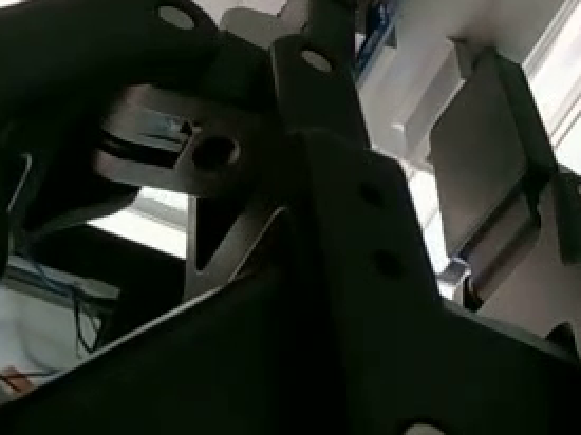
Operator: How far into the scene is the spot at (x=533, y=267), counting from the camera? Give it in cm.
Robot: 11.4 cm
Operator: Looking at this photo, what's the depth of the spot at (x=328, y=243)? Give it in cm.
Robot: 8.3 cm
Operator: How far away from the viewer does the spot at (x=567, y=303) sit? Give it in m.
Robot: 0.102 m
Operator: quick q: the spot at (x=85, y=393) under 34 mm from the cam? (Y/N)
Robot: N
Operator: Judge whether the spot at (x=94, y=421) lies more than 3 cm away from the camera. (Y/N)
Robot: Y
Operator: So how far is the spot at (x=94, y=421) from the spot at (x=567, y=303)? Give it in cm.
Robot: 6.0 cm
